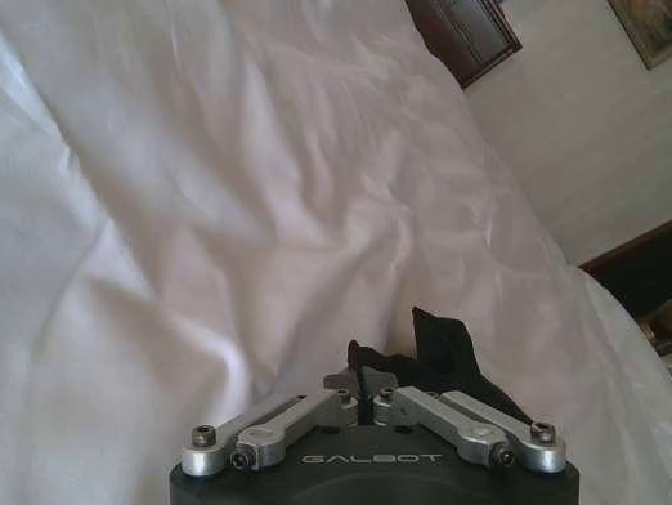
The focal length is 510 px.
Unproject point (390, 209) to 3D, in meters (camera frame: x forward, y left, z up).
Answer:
(0.420, -0.045, 0.035)

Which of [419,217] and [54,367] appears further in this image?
[419,217]

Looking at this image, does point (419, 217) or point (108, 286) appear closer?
point (108, 286)

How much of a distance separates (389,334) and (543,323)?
48.7 cm

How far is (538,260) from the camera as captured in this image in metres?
0.986

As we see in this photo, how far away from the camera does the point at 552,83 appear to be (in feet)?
10.419

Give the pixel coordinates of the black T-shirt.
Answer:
[446,343]

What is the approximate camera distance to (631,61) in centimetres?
304.0

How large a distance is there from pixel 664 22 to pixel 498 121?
3.341 feet

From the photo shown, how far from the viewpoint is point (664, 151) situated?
126.37 inches

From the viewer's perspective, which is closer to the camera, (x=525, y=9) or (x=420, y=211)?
(x=420, y=211)

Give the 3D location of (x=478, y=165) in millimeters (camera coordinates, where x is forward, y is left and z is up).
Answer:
(936, -260, 159)

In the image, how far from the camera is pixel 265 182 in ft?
0.943

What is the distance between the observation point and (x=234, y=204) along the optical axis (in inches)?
9.95

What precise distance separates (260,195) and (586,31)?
3.383 meters

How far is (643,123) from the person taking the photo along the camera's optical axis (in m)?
3.169

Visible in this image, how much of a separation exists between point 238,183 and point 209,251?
52 mm

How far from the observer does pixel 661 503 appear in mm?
727
